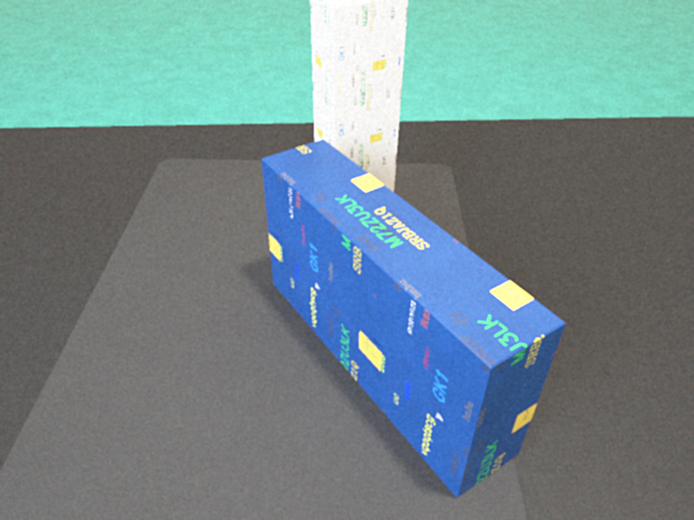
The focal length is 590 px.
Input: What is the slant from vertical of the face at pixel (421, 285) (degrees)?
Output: 90
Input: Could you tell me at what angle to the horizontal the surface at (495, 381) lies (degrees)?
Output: 90
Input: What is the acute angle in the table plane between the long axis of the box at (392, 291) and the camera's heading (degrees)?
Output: 35
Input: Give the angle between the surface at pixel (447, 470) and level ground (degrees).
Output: 90
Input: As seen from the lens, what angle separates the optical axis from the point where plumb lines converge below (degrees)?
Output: 50
